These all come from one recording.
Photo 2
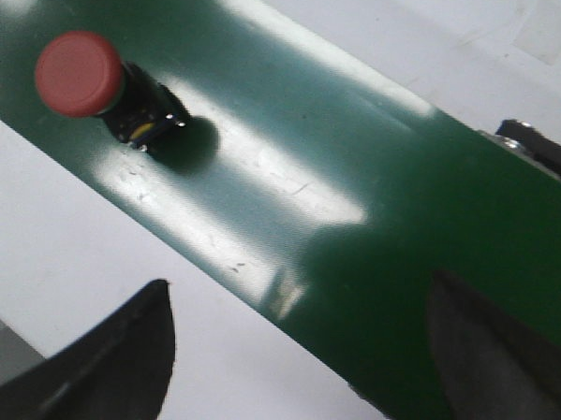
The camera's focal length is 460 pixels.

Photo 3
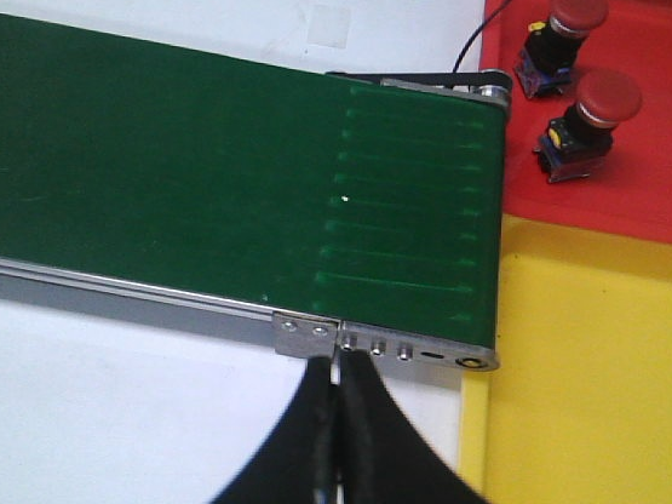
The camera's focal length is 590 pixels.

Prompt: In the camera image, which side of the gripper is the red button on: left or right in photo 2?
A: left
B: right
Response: A

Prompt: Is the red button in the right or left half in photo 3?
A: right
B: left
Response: A

